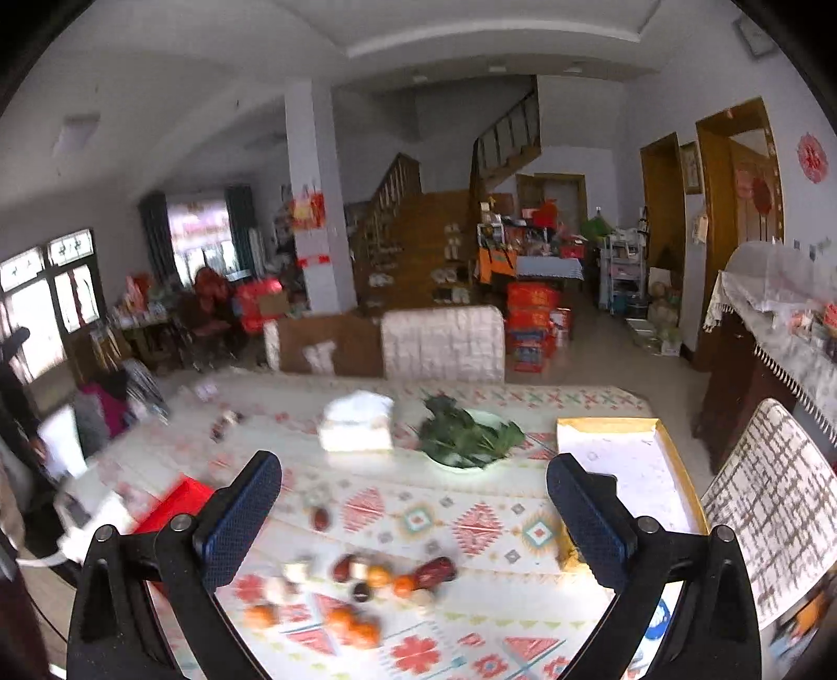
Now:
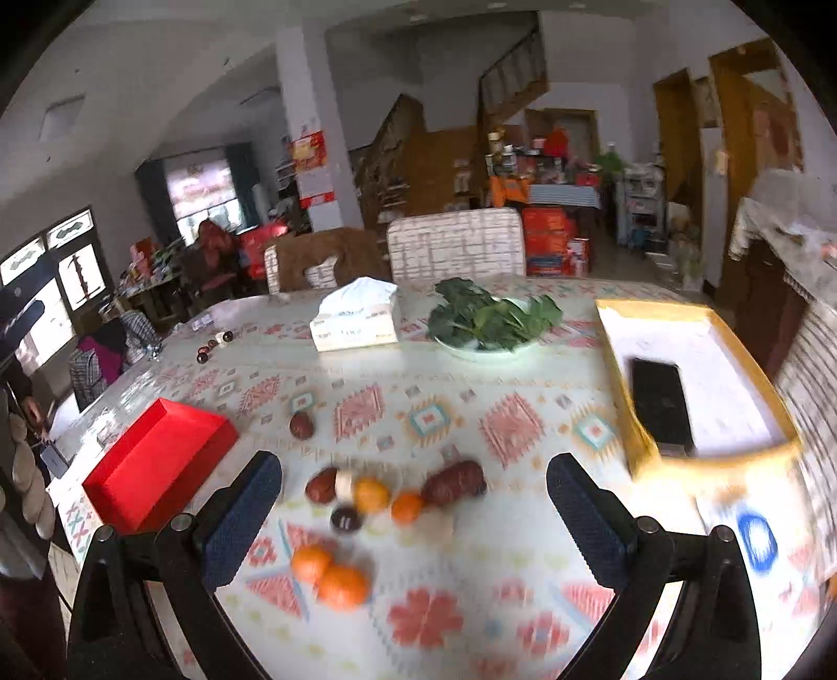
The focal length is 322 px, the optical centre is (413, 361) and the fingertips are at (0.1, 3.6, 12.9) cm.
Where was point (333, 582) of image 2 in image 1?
[354, 633]
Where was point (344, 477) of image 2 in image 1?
[359, 565]
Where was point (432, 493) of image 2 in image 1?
[420, 578]
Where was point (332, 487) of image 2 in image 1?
[349, 570]
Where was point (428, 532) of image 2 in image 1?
[418, 603]
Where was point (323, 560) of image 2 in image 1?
[348, 620]
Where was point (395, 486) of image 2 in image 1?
[393, 570]
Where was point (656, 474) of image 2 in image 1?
[579, 566]
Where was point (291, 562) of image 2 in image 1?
[323, 621]
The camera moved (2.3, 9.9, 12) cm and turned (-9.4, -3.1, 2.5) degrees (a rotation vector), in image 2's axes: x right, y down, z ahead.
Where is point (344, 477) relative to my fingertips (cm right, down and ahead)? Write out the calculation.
Match in image 1: (359, 565)
Lens distortion: too large to triangulate
Depth by eye ≈ 26.5 cm
Right of the camera ≈ -6.1 cm
Down from the camera ≈ 10.3 cm
Offset = (right, down, depth) − fingertips = (-6.1, 10.3, 26.5) − (0.1, 3.6, 12.9) = (-6.2, 6.7, 13.6) cm
Would closing now pinch that exact spot? no
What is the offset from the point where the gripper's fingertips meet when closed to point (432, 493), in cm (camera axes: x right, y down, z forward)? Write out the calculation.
Match in image 1: (420, 578)
Lens distortion: too large to triangulate
Depth by eye ≈ 22.4 cm
Right of the camera ≈ 1.4 cm
Down from the camera ≈ 9.8 cm
Offset = (right, down, depth) − fingertips = (1.4, 9.8, 22.4) − (0.1, 3.6, 12.9) = (1.3, 6.2, 9.5) cm
Would closing now pinch that exact spot? no
